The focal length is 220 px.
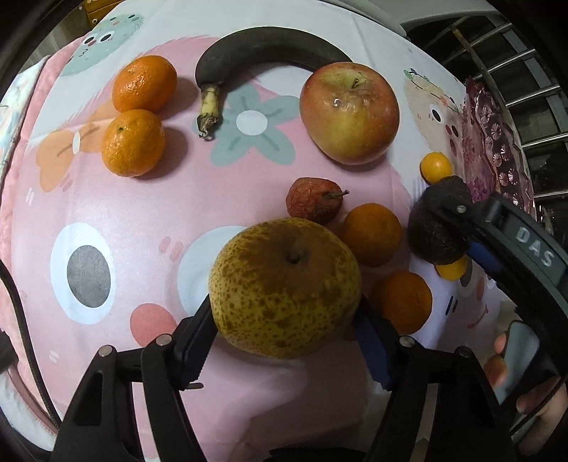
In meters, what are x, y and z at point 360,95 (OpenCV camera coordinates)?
(0.041, -0.077, 0.091)

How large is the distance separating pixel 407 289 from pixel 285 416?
13.0cm

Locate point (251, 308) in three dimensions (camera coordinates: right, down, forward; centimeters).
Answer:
(-1.1, 2.4, 7.5)

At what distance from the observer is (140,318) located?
0.108 meters

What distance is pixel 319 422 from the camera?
137 millimetres

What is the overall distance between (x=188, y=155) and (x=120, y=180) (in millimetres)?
48

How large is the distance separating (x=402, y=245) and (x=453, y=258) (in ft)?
0.149

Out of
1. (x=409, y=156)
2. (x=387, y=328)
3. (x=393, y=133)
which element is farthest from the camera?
(x=409, y=156)

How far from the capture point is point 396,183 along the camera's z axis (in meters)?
0.159

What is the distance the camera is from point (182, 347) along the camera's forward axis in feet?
0.222

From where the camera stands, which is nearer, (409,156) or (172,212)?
(172,212)

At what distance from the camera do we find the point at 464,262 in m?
0.142

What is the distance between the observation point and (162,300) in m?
0.113

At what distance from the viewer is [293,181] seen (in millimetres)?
136

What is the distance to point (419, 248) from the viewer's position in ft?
0.459

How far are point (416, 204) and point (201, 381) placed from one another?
0.199 metres

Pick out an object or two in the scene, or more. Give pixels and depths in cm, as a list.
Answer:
- speckled yellow-brown pear (284, 288): 7.5 cm
- table (117, 198): 10.6 cm

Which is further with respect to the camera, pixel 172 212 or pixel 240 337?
pixel 172 212
